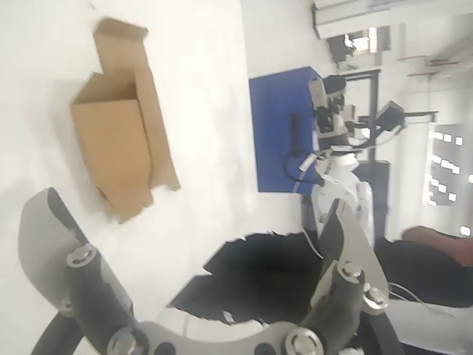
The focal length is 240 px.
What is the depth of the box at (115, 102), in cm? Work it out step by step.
True size ~ 22.8 cm
Edges: (99, 23), (138, 213)
Size in pixels = sqrt((138 - 99)**2 + (213 - 23)**2) = 194 px
Depth = focal length * true size / size in pixels = 240 * 22.8 / 194 = 28.2 cm
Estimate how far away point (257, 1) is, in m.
2.626
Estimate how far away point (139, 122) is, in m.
0.282
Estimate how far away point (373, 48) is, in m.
5.741
